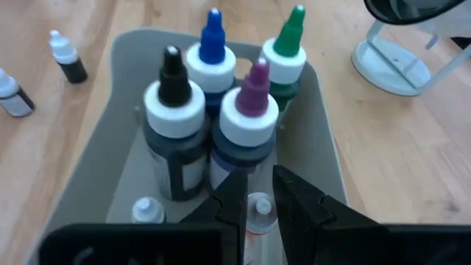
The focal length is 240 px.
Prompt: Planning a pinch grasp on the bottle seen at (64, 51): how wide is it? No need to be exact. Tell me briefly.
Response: The real width of the bottle seen at (64, 51) is roughly 0.02 metres.

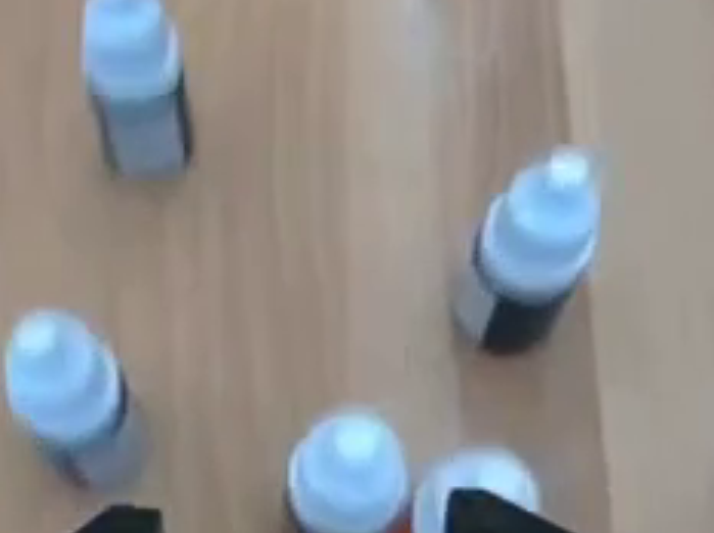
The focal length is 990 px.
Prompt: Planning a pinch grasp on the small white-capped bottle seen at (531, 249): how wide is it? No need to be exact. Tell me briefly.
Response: The real width of the small white-capped bottle seen at (531, 249) is roughly 0.02 metres.

